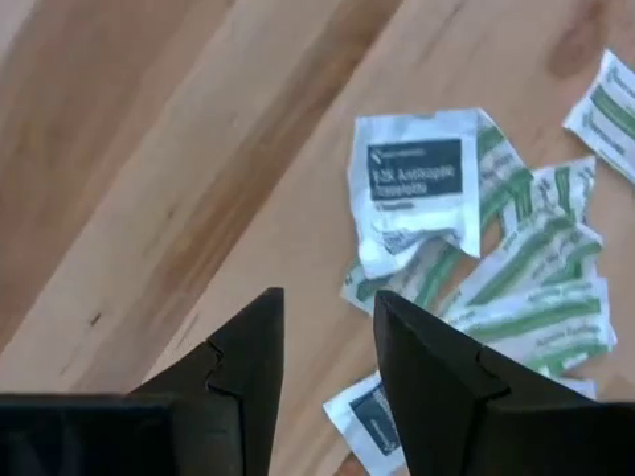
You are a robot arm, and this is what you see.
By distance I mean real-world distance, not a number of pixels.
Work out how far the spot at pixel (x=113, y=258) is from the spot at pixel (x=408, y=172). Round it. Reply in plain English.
The spot at pixel (x=113, y=258) and the spot at pixel (x=408, y=172) are 4 inches apart.
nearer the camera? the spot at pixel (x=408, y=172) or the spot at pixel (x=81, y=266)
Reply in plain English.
Between the spot at pixel (x=408, y=172) and the spot at pixel (x=81, y=266), the lens is nearest to the spot at pixel (x=81, y=266).
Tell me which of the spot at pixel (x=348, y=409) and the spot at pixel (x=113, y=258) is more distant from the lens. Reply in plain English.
Between the spot at pixel (x=348, y=409) and the spot at pixel (x=113, y=258), the more distant from the lens is the spot at pixel (x=348, y=409).
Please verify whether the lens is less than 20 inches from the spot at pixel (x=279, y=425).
Yes
